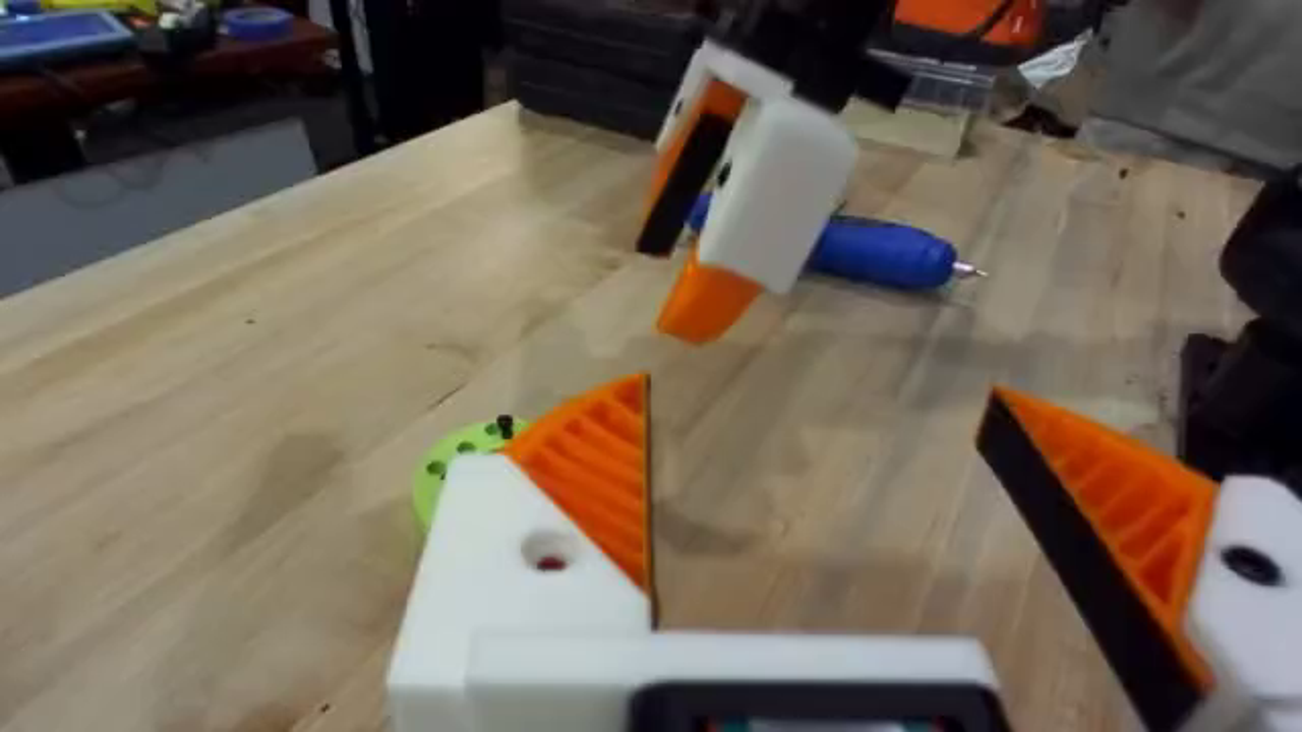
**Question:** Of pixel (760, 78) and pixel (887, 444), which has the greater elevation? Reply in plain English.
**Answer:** Pixel (760, 78) is higher.

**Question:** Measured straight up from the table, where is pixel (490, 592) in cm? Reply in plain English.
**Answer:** Its height is 21.9 centimeters.

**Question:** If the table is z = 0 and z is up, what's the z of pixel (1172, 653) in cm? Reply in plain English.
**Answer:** Its height is 21.8 centimeters.

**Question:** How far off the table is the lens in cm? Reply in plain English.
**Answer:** The camera is at 29.0 centimeters.

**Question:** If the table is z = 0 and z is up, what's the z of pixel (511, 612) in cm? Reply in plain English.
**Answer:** Its height is 22.0 centimeters.

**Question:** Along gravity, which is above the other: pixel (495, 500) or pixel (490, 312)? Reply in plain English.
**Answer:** It's pixel (495, 500).

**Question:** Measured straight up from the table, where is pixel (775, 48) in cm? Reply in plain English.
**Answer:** It's 22.6 centimeters up.

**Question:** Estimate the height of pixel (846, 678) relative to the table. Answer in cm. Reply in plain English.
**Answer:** It's 22.7 centimeters up.

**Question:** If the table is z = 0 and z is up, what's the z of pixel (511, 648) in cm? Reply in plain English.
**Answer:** Its height is 22.1 centimeters.

